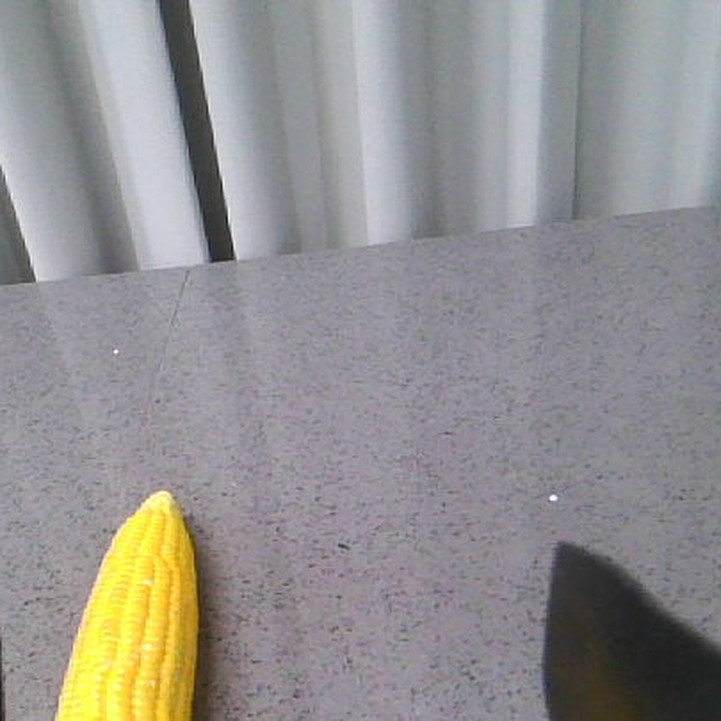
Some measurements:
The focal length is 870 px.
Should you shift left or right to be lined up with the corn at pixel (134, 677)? Left
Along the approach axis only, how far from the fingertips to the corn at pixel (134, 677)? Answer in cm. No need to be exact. 16 centimetres
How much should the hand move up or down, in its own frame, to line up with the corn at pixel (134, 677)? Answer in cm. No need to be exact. Down: 13 centimetres
